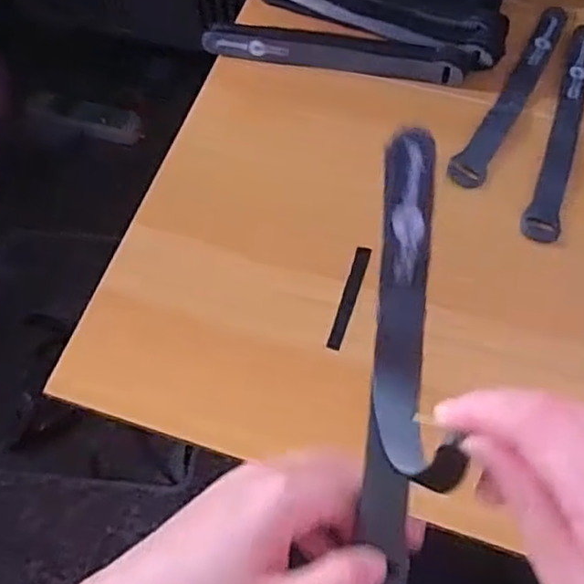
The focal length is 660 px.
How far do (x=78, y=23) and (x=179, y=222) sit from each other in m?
0.739

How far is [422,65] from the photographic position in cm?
49.0

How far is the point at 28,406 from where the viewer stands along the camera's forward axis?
0.930 metres

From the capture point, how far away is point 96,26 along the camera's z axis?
41.67 inches

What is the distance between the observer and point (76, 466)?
37.10 inches

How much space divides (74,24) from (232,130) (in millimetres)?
702

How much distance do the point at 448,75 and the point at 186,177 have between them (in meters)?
0.213

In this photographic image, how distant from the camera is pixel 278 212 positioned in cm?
49.3

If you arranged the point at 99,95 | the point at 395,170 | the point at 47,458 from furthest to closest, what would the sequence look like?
the point at 99,95 → the point at 47,458 → the point at 395,170

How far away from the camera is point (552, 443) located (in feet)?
0.629

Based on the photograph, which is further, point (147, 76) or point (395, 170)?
point (147, 76)

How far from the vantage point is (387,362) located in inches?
11.08

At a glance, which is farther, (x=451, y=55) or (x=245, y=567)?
(x=451, y=55)

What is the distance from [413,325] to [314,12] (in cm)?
32.8

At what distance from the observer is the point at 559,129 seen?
47.8 centimetres

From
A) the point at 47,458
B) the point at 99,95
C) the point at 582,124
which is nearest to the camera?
the point at 582,124

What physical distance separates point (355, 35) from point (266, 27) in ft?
0.236

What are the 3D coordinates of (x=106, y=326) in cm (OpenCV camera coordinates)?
(-11.9, 2.1, 43.1)

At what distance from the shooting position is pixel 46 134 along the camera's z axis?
42.20 inches

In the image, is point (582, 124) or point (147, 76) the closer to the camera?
point (582, 124)

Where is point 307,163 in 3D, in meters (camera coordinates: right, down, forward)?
(0.012, -0.098, 0.492)

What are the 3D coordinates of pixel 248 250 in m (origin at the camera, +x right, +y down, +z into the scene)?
(-0.032, -0.032, 0.486)

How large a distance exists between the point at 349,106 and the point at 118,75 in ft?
2.493
